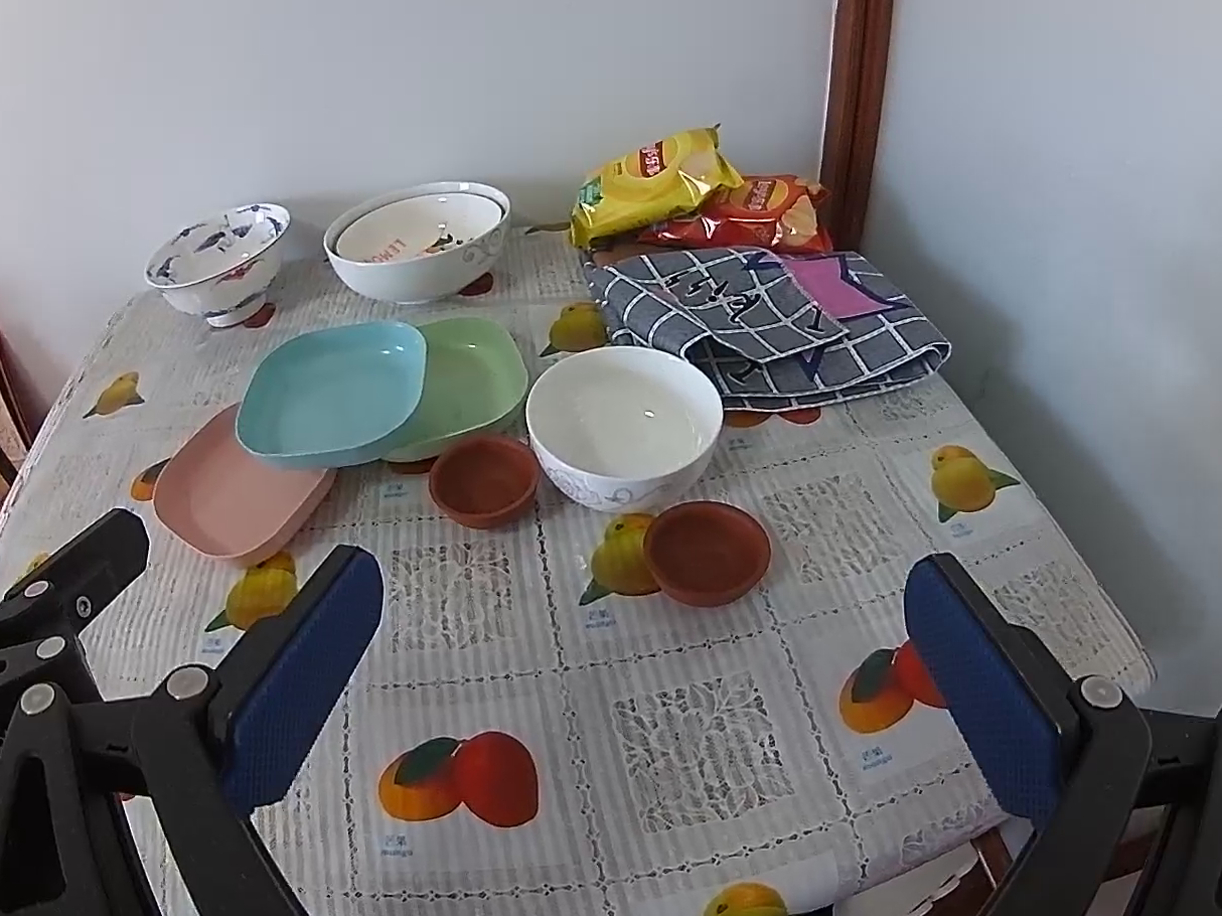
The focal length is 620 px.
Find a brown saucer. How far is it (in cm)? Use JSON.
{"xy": [706, 553], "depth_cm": 34.9}
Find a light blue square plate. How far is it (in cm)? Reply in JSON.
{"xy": [330, 398], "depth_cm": 42.0}
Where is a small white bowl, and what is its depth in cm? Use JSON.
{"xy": [230, 239], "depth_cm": 60.6}
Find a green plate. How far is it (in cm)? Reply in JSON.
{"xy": [476, 379], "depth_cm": 49.2}
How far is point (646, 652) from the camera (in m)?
0.32
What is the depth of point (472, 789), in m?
0.25
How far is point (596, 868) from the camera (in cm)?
22.3
